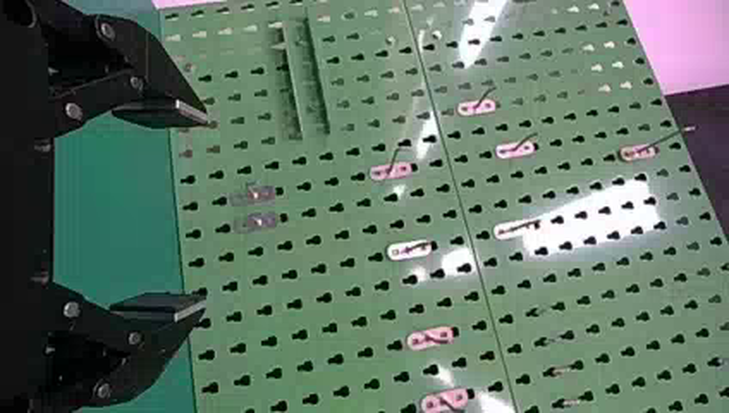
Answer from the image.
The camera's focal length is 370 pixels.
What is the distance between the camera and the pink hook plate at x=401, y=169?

72.0 cm

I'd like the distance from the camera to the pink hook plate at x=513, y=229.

70.8 cm

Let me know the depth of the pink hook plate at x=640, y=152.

76.5 cm

